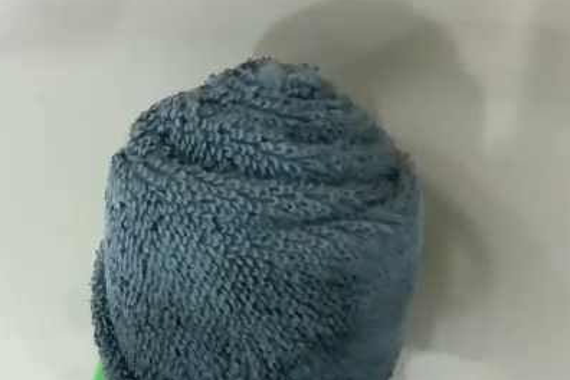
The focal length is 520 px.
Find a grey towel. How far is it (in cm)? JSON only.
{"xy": [261, 302], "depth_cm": 9.1}
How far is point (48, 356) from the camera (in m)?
0.264
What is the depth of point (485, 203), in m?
0.130
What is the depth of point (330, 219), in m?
0.091
